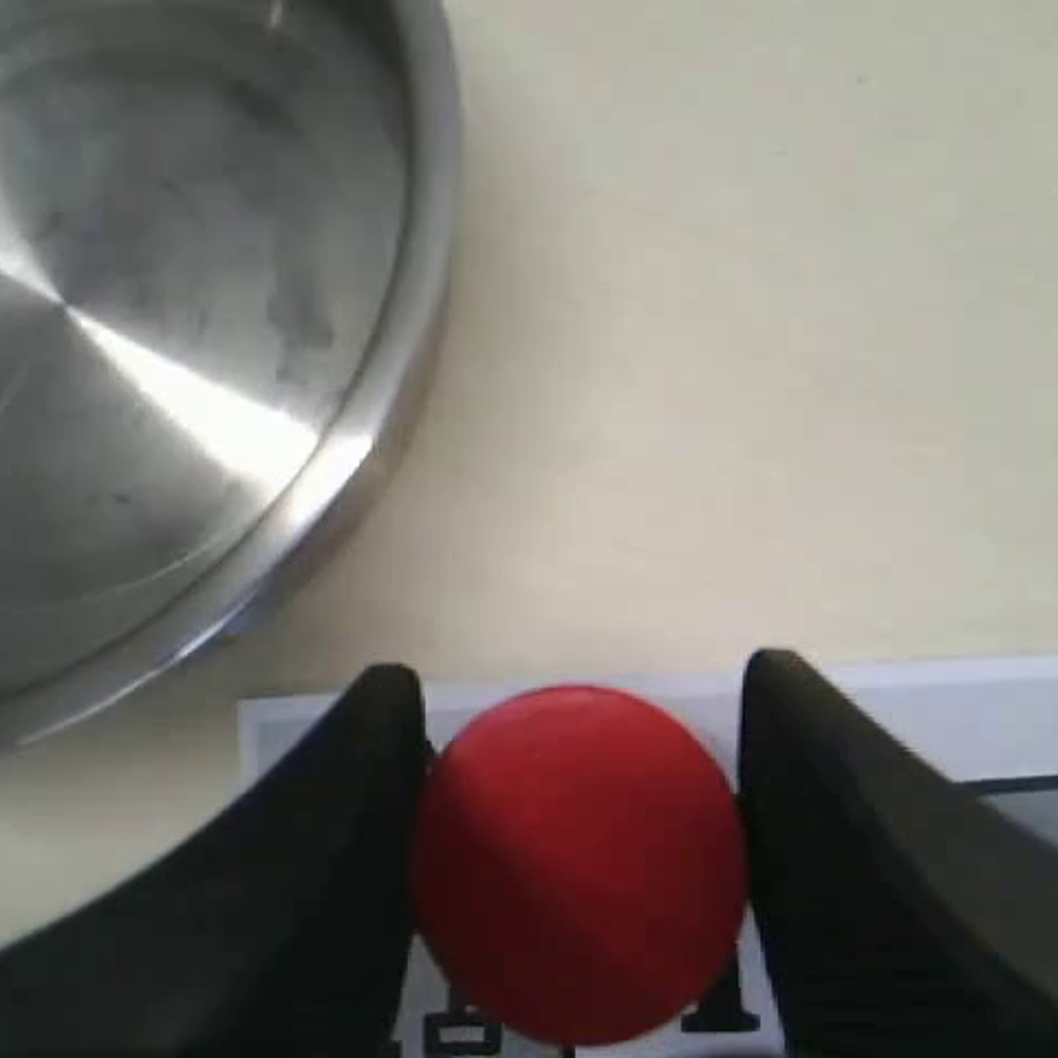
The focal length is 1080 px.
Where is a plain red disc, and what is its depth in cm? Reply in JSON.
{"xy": [580, 843], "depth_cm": 10.0}
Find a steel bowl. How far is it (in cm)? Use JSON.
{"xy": [146, 230], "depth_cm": 21.8}
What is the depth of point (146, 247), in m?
0.217
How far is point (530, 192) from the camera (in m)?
0.209
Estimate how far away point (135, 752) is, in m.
0.195
